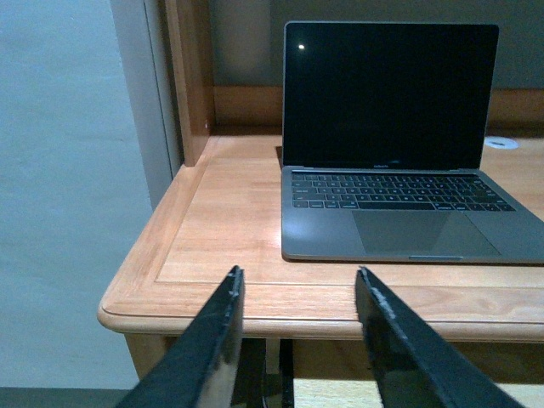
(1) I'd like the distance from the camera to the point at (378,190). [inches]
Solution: 17.9 inches
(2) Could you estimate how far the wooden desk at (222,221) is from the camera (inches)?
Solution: 16.0 inches
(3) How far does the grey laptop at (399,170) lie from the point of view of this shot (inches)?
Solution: 20.1 inches
